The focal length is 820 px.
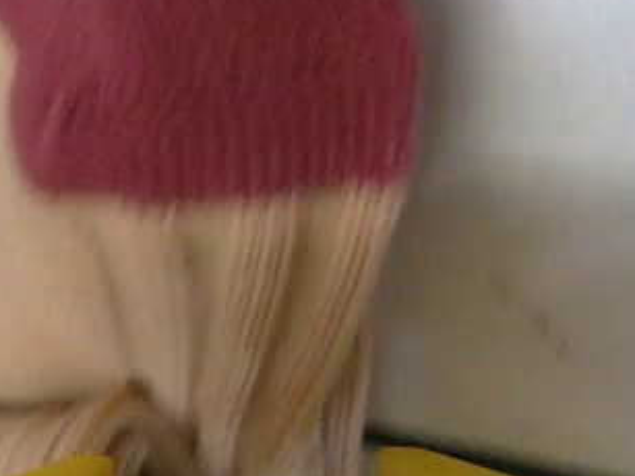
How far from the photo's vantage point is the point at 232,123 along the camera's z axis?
77 mm

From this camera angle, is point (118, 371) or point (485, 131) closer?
point (485, 131)

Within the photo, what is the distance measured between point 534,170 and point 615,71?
0.042 ft

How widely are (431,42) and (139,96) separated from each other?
0.102ft

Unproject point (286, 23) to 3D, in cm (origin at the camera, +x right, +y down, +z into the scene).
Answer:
(-0.3, -2.0, 7.6)

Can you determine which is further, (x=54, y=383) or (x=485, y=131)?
(x=54, y=383)

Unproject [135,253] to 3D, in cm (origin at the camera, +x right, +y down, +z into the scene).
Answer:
(-1.9, 0.2, 8.6)

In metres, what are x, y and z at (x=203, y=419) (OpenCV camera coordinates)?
(-0.014, 0.021, 0.097)

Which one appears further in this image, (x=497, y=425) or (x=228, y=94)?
(x=497, y=425)

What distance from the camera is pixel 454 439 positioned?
10.4cm

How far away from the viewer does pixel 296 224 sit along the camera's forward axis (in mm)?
82

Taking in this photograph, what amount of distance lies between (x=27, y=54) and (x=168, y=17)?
20mm

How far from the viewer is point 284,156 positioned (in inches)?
3.11

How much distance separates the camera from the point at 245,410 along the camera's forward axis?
0.094 meters

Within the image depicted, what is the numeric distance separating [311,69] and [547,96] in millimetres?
23

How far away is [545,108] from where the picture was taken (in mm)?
82

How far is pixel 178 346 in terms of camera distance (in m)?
0.092

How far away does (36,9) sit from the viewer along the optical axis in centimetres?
8.3

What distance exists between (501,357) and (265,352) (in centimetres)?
2.7

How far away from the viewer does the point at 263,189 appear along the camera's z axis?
0.080 metres

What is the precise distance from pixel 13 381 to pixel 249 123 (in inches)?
2.80
